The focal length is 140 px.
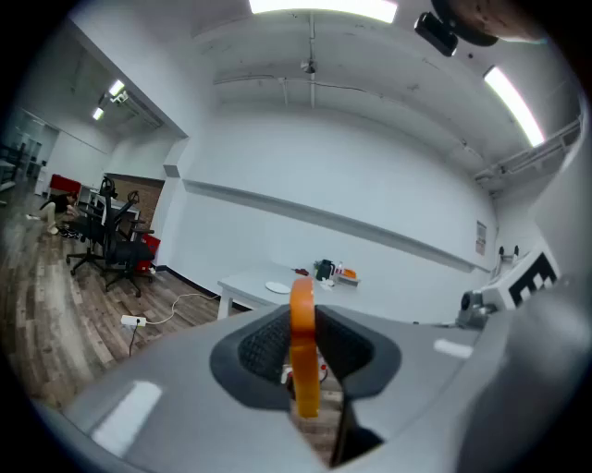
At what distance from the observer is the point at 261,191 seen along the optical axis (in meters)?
1.497

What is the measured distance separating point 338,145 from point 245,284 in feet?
5.808

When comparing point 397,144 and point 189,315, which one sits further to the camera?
point 397,144

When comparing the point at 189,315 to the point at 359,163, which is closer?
the point at 189,315

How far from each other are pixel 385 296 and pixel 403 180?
1450 mm

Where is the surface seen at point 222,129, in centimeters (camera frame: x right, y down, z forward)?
(-111.5, -158.5, 162.1)

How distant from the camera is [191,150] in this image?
5.082 feet

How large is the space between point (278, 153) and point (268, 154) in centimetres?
12.6

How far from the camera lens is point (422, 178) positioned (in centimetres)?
141.2

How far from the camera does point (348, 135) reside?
1509mm

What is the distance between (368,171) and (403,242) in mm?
979

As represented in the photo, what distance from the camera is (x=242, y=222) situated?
64.32 inches

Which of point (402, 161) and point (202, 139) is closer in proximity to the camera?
point (402, 161)

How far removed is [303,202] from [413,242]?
149.6cm

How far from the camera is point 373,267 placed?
1.502m

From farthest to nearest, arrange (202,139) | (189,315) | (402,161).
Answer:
(202,139), (402,161), (189,315)

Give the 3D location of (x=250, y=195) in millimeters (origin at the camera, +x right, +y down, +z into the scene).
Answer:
(-593, -513, 1651)

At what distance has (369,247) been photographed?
4.998 ft

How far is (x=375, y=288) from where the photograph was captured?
148.1cm

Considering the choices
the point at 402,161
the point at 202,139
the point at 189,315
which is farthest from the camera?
the point at 202,139

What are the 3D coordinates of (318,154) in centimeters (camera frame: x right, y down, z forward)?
(24.6, -96.9, 150.3)

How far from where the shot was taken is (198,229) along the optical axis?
1669mm

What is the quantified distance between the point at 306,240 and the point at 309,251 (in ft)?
0.425
